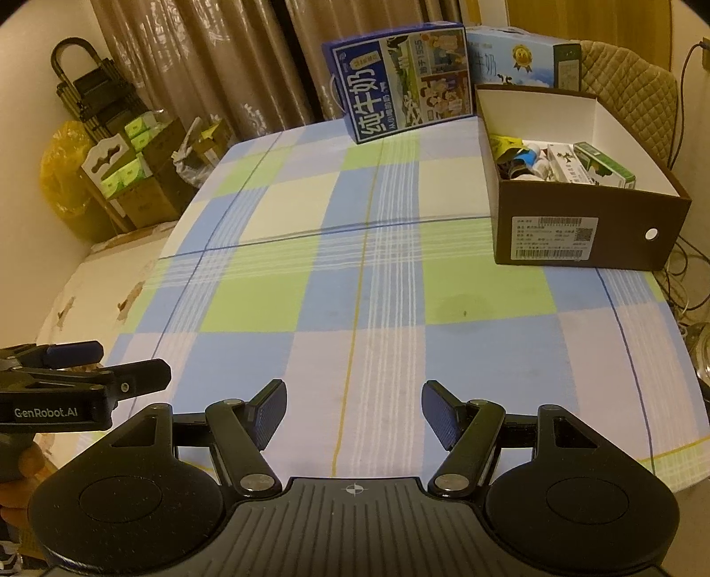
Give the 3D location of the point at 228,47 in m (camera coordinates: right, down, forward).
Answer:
(-0.641, -1.327, 1.225)

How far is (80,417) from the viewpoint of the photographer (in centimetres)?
10.1

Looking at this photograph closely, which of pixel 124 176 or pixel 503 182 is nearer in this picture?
pixel 503 182

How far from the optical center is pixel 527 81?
1.539 ft

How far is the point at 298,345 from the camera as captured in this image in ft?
1.208

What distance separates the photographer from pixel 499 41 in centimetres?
45.1

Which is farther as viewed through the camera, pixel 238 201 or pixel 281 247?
pixel 238 201

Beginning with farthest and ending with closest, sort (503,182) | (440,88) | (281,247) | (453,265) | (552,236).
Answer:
(440,88) → (281,247) → (453,265) → (552,236) → (503,182)

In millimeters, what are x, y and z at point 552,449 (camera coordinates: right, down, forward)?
(46, 33, 62)

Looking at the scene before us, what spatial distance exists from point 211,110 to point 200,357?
174.6 centimetres

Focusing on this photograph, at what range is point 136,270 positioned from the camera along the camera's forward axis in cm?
110.5

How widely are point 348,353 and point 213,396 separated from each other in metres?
0.165

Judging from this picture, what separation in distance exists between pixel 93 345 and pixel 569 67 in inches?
32.35

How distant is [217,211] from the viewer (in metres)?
0.613

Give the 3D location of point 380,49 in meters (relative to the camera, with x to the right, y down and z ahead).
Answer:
(0.050, -0.479, 0.483)

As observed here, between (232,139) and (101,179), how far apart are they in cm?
61.9

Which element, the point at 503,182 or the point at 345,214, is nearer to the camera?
the point at 503,182

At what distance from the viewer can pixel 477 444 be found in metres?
0.071

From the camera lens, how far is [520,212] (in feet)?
0.992

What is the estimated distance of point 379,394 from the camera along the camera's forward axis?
0.308 m

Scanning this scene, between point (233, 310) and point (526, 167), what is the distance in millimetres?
461

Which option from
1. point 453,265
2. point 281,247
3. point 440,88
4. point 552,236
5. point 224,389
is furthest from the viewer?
point 440,88

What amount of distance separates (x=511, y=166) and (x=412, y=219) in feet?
0.560
